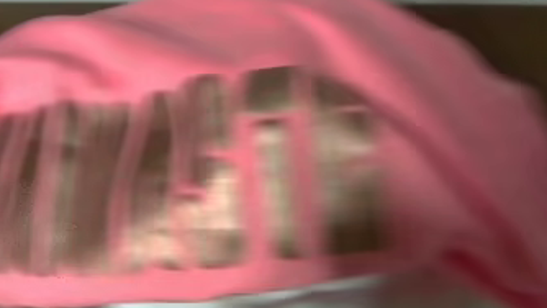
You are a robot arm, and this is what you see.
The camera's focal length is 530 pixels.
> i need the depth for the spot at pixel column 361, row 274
6.9 inches
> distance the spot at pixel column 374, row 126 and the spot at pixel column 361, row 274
2.0 inches
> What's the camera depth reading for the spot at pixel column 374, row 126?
7.3 inches
